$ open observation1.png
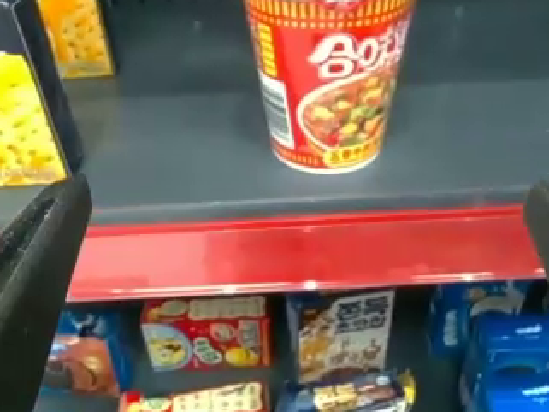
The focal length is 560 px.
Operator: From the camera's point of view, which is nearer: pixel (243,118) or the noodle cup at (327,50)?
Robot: noodle cup at (327,50)
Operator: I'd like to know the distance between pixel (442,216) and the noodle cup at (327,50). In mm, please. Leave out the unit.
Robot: 99
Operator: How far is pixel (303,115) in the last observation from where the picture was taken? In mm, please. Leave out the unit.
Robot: 281
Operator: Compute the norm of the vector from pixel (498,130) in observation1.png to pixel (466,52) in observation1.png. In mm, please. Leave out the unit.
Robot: 114
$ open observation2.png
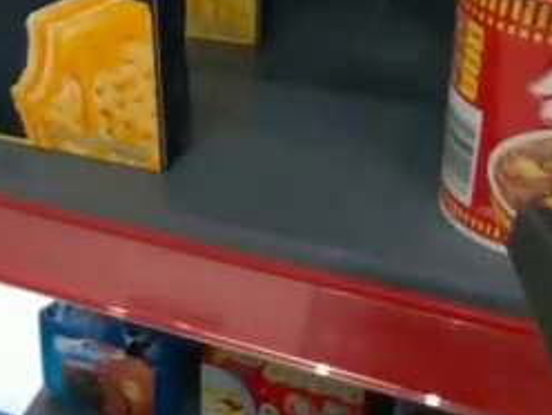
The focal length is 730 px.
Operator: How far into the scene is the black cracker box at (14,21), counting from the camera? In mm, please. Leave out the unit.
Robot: 289
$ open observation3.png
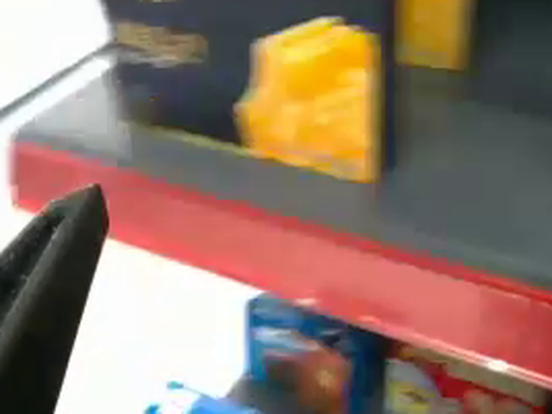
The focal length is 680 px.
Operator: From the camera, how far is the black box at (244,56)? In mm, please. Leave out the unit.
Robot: 316
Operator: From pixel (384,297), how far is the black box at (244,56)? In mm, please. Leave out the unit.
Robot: 127
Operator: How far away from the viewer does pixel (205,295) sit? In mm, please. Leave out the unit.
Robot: 1468
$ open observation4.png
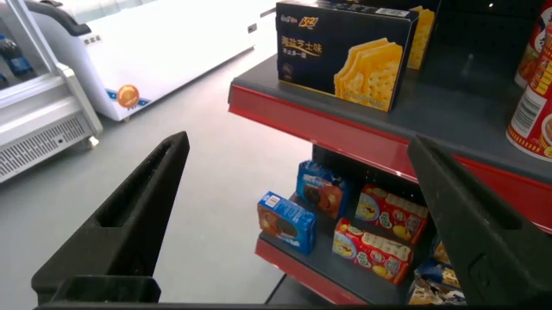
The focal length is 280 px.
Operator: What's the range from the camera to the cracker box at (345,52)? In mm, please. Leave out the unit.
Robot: 309
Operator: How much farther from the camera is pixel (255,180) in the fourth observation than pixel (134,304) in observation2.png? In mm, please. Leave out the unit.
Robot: 1107
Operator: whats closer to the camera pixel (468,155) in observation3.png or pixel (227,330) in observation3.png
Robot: pixel (468,155) in observation3.png
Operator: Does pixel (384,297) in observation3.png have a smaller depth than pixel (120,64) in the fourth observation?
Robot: Yes.
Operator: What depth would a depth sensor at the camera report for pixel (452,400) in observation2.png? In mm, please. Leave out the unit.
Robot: 265
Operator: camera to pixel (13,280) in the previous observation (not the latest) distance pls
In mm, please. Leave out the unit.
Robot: 106
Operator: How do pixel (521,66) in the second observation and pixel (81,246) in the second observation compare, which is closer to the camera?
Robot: pixel (521,66) in the second observation
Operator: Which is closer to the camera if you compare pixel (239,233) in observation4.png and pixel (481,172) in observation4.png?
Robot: pixel (481,172) in observation4.png
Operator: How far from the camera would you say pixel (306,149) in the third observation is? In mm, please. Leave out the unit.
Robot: 327
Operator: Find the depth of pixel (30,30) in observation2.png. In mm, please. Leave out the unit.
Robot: 289
